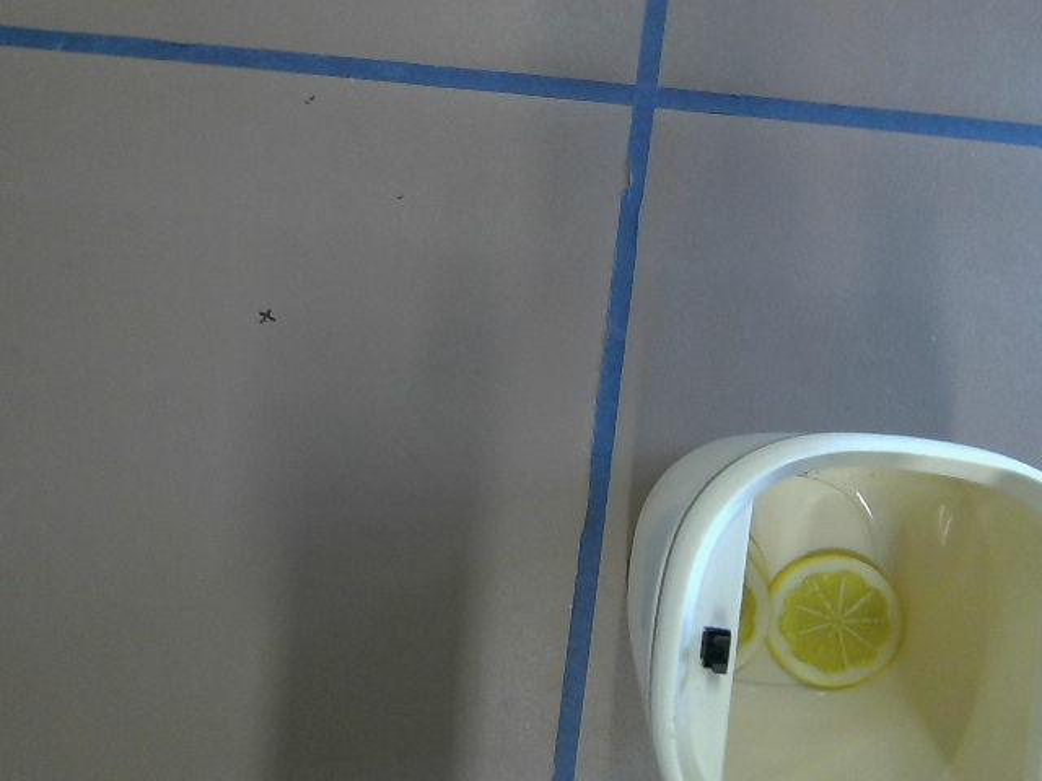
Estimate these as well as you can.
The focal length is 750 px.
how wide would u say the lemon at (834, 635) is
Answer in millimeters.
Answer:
56 mm
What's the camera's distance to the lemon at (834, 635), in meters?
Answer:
0.342 m
